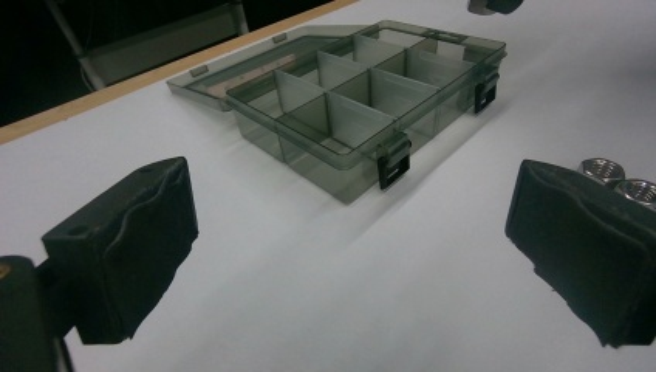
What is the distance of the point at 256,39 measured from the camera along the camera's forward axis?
19.48 inches

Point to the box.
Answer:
(372, 101)

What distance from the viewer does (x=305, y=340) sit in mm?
151

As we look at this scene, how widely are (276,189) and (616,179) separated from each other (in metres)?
0.207

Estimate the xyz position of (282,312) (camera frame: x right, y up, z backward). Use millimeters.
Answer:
(-22, -61, -162)

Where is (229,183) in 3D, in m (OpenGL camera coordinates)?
(-0.071, 0.002, -0.241)

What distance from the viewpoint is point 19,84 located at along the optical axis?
1205mm

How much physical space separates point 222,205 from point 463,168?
0.166 m

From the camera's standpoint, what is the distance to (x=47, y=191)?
25.4 cm

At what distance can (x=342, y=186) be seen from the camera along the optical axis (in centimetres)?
20.7

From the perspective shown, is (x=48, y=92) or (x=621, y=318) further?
(x=48, y=92)

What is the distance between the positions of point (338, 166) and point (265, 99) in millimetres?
125

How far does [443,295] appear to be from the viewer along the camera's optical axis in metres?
0.161

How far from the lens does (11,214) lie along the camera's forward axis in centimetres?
23.6

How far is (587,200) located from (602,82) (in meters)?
0.324

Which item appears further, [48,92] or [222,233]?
[48,92]

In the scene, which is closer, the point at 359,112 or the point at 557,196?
the point at 557,196

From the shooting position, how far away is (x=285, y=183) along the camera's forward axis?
235 millimetres
